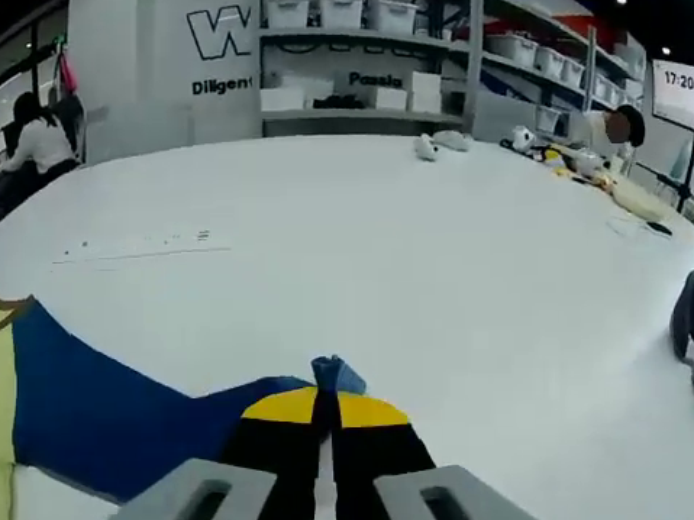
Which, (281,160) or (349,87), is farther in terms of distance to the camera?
(349,87)

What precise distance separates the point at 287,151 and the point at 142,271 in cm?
50.5

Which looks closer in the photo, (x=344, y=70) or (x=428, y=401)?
(x=428, y=401)

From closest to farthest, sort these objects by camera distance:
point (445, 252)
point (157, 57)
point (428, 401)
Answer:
point (428, 401)
point (445, 252)
point (157, 57)

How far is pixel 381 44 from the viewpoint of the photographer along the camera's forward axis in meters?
2.075

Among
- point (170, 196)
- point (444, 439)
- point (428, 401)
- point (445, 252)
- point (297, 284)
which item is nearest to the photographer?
point (444, 439)

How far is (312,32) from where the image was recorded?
1.461 meters

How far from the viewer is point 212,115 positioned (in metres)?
2.111

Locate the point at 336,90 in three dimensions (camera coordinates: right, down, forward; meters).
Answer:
(-0.060, -1.399, 2.250)

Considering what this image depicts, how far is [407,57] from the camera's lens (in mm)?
2210

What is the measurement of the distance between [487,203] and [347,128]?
82.41 inches

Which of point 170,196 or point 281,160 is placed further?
point 281,160

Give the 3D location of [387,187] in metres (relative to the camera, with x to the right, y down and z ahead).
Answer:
(0.071, -0.124, 0.513)

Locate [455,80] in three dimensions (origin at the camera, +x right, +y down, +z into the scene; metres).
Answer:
(1.005, -1.582, 2.266)

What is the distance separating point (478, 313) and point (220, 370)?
224 millimetres

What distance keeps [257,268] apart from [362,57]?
8.240ft

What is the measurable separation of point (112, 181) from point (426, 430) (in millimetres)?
785

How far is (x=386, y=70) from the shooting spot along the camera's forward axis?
2238 millimetres

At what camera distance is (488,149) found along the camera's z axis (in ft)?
2.873

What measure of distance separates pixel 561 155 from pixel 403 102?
56.56 inches

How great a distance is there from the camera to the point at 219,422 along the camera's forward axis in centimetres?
15.9

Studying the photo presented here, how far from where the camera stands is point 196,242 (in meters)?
0.341

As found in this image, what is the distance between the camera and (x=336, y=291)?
0.925 feet
